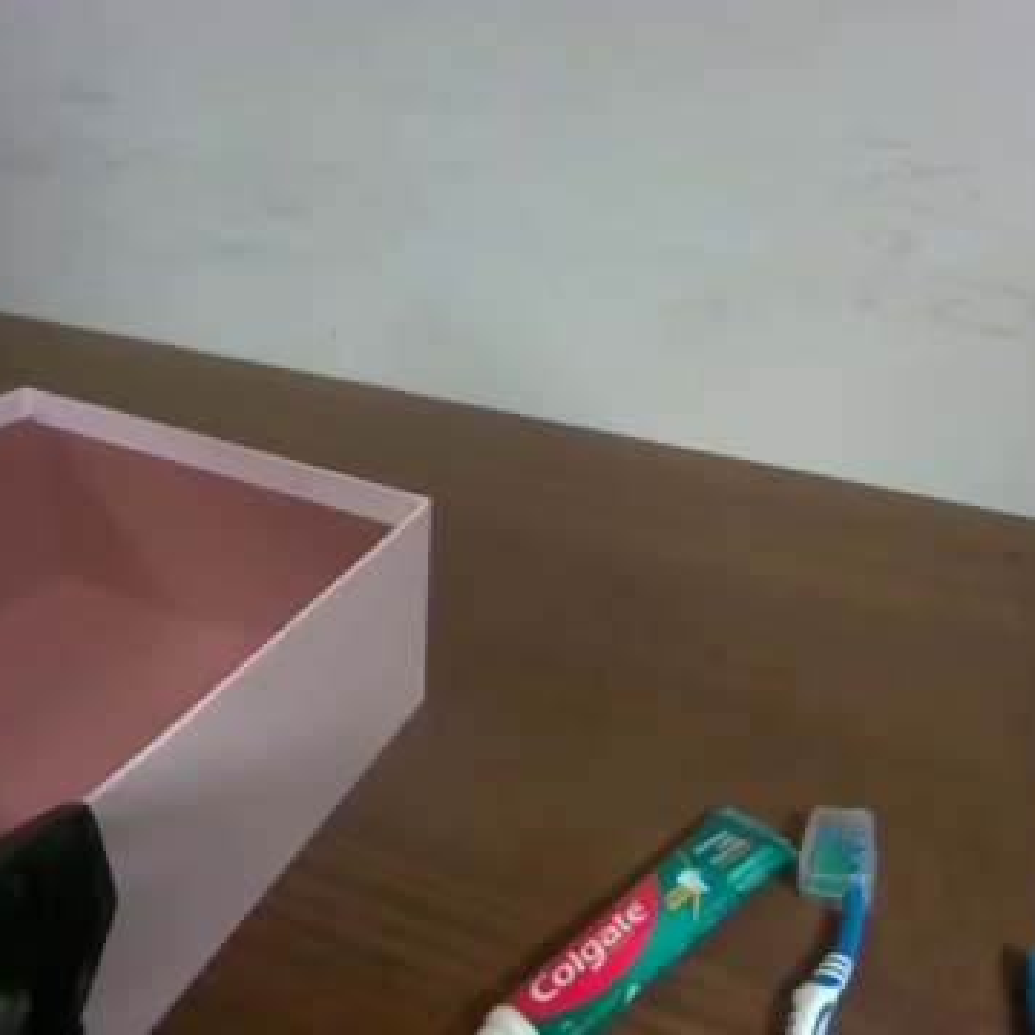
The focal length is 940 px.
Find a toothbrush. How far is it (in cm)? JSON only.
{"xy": [838, 861], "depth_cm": 30.9}
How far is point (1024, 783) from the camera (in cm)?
37.2
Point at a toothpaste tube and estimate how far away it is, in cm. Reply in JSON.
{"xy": [723, 861], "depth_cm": 30.4}
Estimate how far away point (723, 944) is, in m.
0.292
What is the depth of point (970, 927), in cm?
30.8
